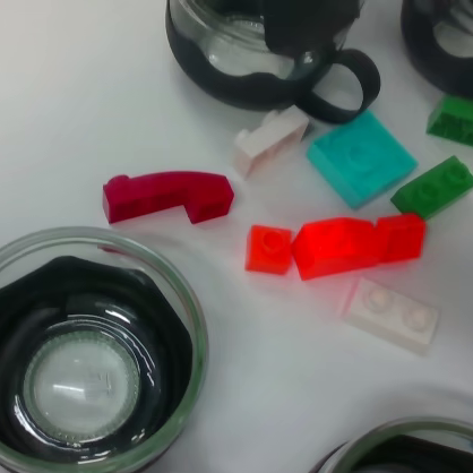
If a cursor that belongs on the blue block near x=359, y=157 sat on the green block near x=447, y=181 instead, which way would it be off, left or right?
right

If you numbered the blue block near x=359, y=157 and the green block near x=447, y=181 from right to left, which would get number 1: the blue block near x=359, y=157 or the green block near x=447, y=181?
the green block

